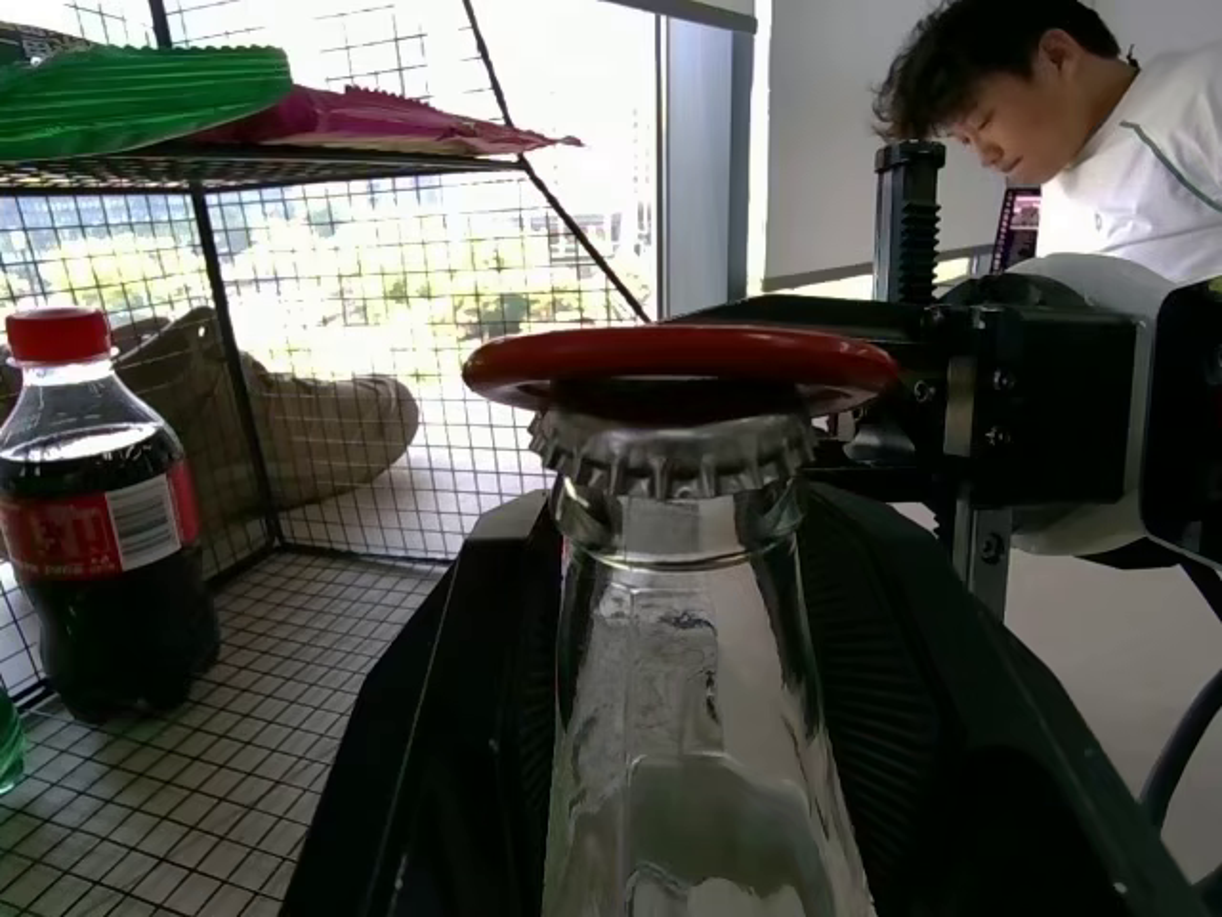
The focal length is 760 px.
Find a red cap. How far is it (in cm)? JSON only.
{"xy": [44, 335], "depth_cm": 25.2}
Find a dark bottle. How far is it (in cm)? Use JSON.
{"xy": [100, 520], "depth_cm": 26.2}
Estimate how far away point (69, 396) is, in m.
0.26
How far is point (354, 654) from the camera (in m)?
0.33
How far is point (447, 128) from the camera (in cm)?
22.8
